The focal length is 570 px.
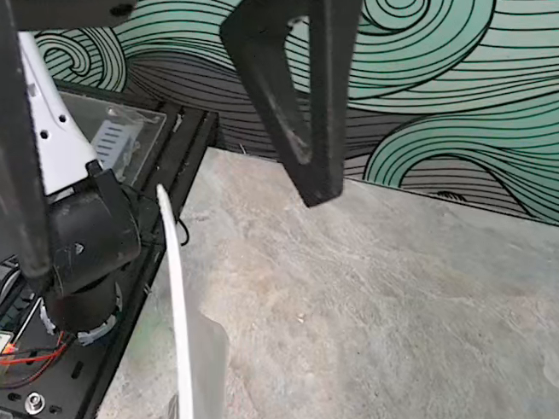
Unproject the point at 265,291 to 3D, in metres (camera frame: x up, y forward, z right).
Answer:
(-0.074, 0.566, -0.016)

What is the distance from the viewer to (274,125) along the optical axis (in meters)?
0.194

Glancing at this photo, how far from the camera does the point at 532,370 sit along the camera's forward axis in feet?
1.813

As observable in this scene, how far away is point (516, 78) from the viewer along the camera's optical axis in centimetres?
64.6

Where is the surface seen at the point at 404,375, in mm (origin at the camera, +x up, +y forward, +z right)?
(-136, 526, 106)

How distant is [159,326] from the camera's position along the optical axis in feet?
1.691

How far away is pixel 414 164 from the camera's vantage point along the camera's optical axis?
28.75 inches

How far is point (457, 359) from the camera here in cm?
54.9

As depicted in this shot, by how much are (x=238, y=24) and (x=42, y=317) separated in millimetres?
372

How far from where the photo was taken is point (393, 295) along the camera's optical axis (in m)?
0.587

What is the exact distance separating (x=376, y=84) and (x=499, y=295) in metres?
0.247

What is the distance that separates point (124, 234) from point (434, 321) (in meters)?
0.314

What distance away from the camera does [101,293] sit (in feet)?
1.536

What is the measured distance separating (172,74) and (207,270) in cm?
25.8

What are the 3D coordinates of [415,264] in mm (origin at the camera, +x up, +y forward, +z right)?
(-53, 620, 135)

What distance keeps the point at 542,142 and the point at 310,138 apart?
583 millimetres

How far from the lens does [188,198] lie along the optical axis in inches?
24.97
